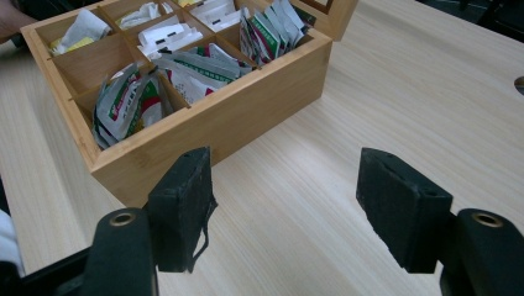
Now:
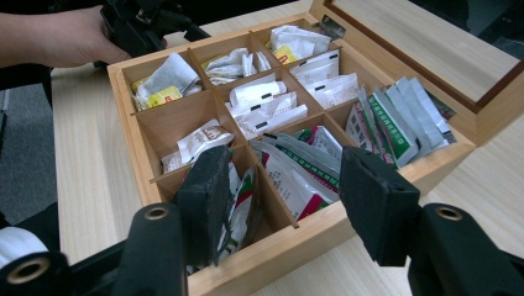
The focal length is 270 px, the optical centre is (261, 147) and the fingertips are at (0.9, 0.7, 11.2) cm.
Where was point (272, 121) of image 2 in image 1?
[172, 46]
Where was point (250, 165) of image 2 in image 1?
[151, 75]
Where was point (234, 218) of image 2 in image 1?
[146, 120]
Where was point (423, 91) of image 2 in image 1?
[289, 5]
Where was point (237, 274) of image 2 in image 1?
[144, 142]
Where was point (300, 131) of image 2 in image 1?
[194, 48]
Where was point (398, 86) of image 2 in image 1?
[272, 6]
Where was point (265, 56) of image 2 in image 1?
[168, 4]
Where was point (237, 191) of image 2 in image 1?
[142, 94]
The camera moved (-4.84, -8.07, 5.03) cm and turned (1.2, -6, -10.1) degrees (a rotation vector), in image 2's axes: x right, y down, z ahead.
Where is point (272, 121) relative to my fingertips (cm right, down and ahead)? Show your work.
In image 1: (172, 46)
Lens distortion: small
With the camera's turn undone = (172, 46) rotated by (-1.2, 6, 10.1) degrees = (221, 44)
Shift in y = 44 - 121 = -77 px
Pixels from centre = 44 - 147 = -103 px
Depth = (focal length * move down - pixels from centre * move ahead) / shift = (270 * (-8.07) - (-103) * 5.03) / (-77) = (-2178.9 - (-518.09)) / (-77) = -1660.81 / (-77) = 21.6 cm
Right of the camera = (x - centre x) * depth / focal length = (272 - 261) * 21.6 / 270 = 0.9 cm
Down from the camera = (y - centre y) * depth / focal length = (121 - 147) * 21.6 / 270 = -2.1 cm
From the fingertips = (right, down, depth) - fingertips = (0.9, -2.1, 21.6) - (0.9, 0.7, 11.2) = (0.0, -2.8, 10.4) cm
If I closed now, would that point be between the fingertips? no
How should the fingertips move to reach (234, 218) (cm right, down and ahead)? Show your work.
In image 1: (146, 120)
Lens distortion: small
With the camera's turn undone = (146, 120) rotated by (-1.2, 6, 10.1) degrees = (184, 110)
Shift in y = 110 - 218 = -108 px
Pixels from centre = 110 - 147 = -37 px
Depth = (focal length * move down - pixels from centre * move ahead) / shift = (270 * (-8.07) - (-37) * 5.03) / (-108) = (-2178.9 - (-186.11)) / (-108) = -1992.79 / (-108) = 18.5 cm
Right of the camera = (x - centre x) * depth / focal length = (234 - 261) * 18.5 / 270 = -1.9 cm
Down from the camera = (y - centre y) * depth / focal length = (218 - 147) * 18.5 / 270 = 4.9 cm
From the fingertips = (right, down, depth) - fingertips = (-1.9, 4.9, 18.5) - (0.9, 0.7, 11.2) = (-2.8, 4.2, 7.3) cm
If I closed now, would that point be between the fingertips? no
